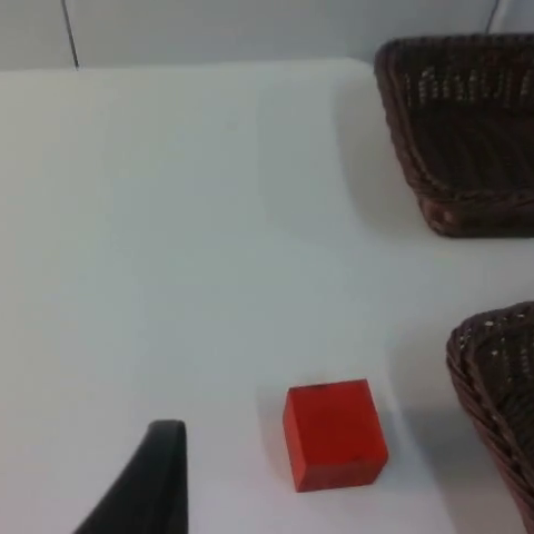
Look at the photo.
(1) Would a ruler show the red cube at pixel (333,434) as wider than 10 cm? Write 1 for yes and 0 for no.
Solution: 0
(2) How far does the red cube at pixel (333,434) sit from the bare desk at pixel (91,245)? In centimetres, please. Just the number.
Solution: 25
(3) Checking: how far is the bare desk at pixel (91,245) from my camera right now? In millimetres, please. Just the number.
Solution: 536
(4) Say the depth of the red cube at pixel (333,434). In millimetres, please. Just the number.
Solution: 391
